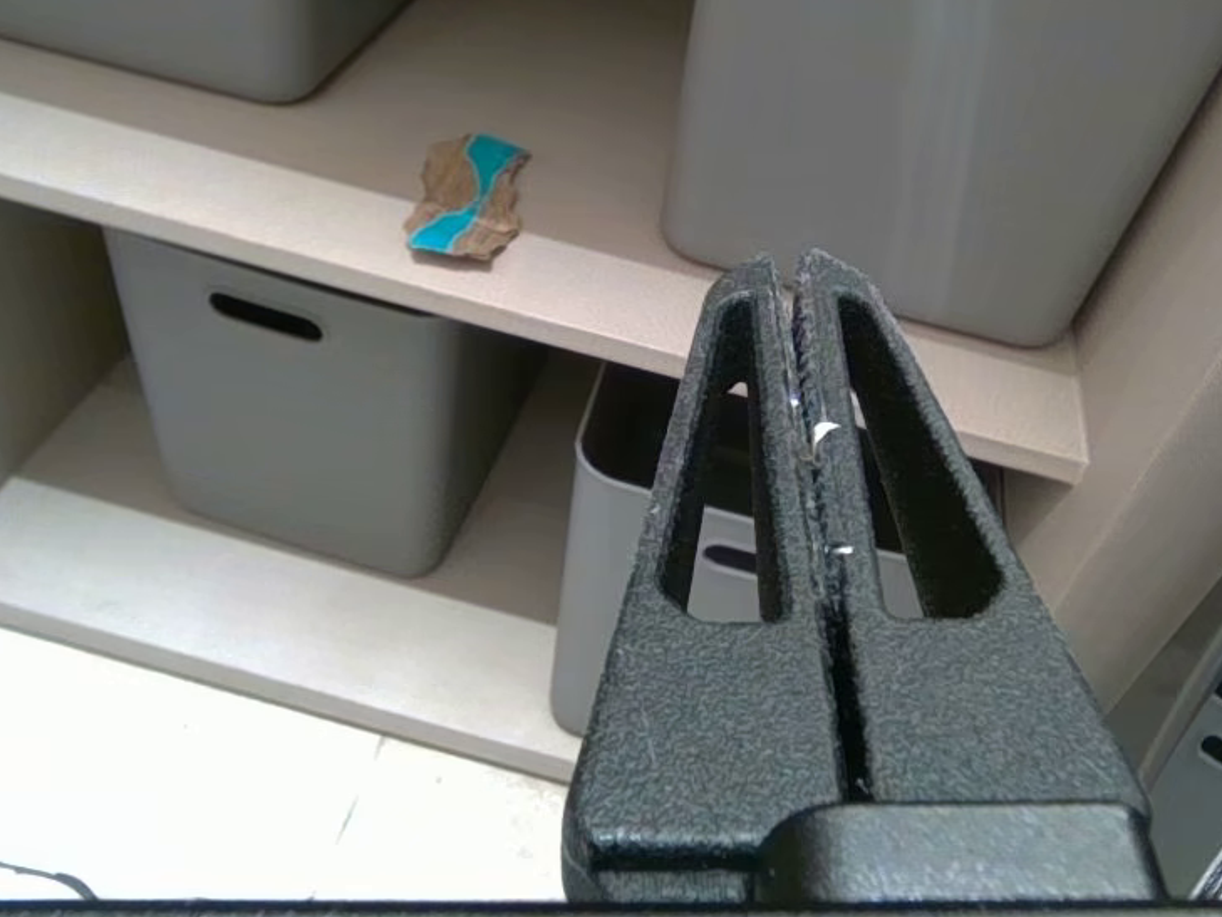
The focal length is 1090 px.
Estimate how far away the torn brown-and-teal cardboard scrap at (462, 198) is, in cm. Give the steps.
Actual size ≈ 5.4 cm
Edge pixels: (422, 193), (518, 205)
Size in the image = sqrt((518 - 422)^2 + (205 - 193)^2) = 97 px
Distance from the camera = focal length * actual size / size in the image = 1090 * 5.4 / 97 = 60.7 cm
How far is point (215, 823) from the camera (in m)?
0.771
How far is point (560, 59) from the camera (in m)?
0.766
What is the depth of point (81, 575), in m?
0.853
